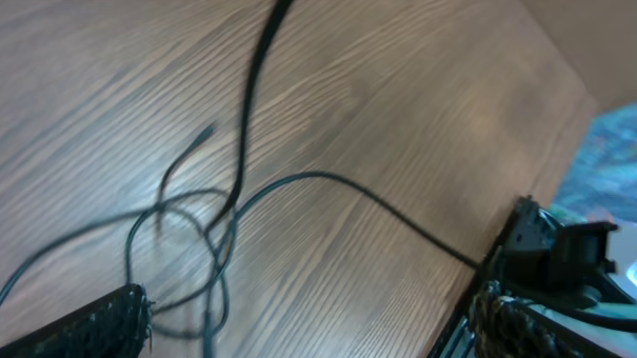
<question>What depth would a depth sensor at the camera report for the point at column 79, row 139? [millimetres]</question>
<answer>330 millimeters</answer>
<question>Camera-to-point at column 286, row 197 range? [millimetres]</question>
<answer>404 millimeters</answer>
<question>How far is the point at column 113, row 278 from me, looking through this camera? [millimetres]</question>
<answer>311 millimeters</answer>
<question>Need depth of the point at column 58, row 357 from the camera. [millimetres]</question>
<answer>64 millimeters</answer>
